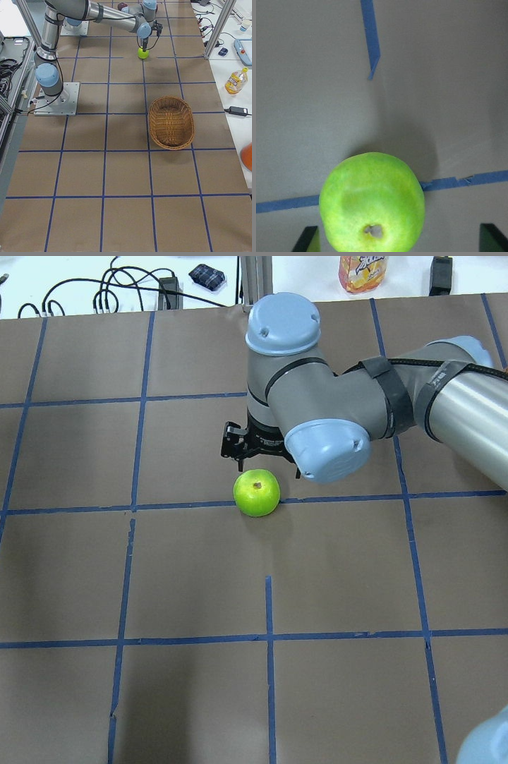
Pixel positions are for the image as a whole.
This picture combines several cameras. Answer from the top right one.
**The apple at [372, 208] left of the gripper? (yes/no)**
yes

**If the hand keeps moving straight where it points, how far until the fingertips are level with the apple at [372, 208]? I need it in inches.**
Looking down the gripper's axis, the fingertips are behind the apple at [372, 208] by 0.4 in.

